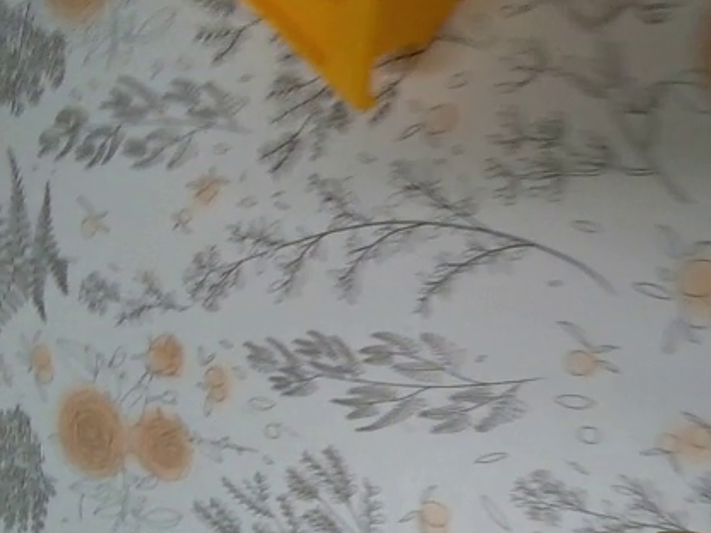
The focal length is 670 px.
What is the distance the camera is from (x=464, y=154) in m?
0.21

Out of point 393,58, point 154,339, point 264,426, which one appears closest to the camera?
point 393,58

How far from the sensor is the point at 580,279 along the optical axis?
200mm

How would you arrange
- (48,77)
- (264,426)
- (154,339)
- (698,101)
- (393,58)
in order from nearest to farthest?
1. (698,101)
2. (393,58)
3. (264,426)
4. (154,339)
5. (48,77)

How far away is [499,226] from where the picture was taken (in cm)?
21.1

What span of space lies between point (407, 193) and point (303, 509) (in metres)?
0.12

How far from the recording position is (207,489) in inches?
10.57

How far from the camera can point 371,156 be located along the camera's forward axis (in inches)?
9.07

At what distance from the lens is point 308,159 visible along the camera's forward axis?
0.24 m

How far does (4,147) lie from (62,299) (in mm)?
75

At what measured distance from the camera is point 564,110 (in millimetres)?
201

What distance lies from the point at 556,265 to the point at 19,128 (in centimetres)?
24.2

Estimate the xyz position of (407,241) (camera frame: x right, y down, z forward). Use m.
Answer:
(0.018, -0.008, 0.225)

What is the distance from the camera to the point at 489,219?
212 mm

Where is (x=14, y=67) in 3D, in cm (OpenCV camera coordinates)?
(-14.9, -8.7, 30.7)

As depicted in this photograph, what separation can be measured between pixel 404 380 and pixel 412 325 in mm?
19

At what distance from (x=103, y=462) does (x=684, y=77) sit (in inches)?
10.61

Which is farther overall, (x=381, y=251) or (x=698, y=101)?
(x=381, y=251)

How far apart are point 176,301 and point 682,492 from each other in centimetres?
19.5

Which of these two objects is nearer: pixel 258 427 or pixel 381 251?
pixel 381 251

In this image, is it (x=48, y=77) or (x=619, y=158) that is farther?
(x=48, y=77)

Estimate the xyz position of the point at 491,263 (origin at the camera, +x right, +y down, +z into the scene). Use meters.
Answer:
(0.044, -0.001, 0.212)

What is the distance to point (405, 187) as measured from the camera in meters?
0.23
